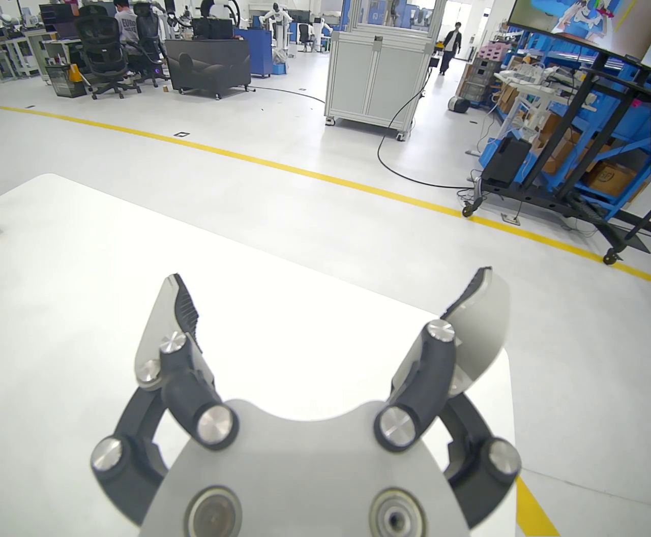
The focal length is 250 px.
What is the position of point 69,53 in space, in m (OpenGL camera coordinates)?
(-2.710, 2.305, -2.357)

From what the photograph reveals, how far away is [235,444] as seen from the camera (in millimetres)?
55

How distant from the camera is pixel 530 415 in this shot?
2.565 feet

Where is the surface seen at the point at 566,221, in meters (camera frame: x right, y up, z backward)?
(1.934, 0.298, -1.699)

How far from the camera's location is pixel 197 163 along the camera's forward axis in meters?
1.855

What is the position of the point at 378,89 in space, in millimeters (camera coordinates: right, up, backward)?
(622, 1690, -2304)

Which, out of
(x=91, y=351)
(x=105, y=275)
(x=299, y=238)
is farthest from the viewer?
(x=299, y=238)

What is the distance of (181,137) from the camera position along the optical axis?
2177 mm

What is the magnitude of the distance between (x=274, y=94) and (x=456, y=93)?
11.191ft

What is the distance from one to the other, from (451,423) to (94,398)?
1.152 ft

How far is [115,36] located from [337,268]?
3.488 meters

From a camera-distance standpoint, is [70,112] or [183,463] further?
[70,112]

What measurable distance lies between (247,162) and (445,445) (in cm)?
205.3

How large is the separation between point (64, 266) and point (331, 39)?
282.0 cm

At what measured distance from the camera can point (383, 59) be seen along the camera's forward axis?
2142 millimetres

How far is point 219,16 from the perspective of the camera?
2396 mm

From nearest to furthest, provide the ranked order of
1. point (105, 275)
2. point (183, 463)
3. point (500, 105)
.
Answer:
1. point (183, 463)
2. point (105, 275)
3. point (500, 105)

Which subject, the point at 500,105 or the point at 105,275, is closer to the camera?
the point at 105,275

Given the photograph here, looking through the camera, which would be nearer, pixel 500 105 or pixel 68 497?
pixel 68 497

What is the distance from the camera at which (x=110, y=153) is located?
1.883m

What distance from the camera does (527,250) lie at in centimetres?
142.1

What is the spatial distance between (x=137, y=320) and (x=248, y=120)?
2.834 metres

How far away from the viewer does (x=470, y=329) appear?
0.077 meters
